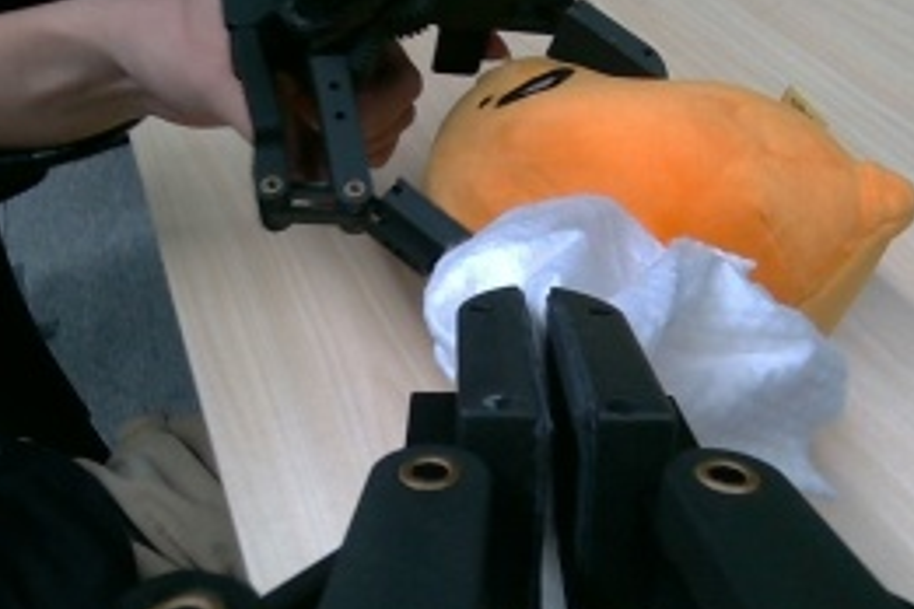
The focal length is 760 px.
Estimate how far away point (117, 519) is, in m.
0.372
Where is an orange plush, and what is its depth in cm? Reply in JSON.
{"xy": [719, 162], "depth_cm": 19.1}
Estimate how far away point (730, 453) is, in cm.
7.2
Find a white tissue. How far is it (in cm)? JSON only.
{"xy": [751, 369], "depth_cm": 12.4}
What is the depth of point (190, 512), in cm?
39.5
